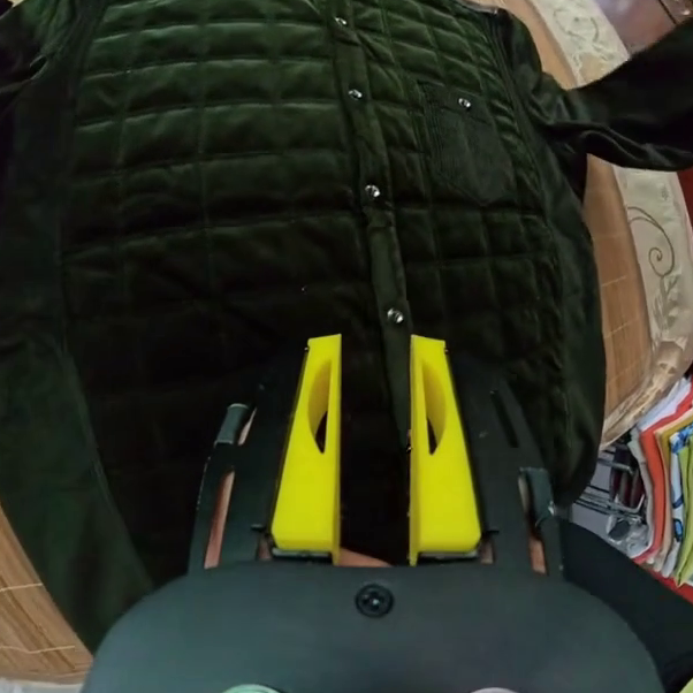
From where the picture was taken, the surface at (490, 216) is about 227mm away.
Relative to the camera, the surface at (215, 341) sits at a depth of 164mm.
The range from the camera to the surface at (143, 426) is 152mm.
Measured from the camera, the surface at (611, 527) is 469mm away.
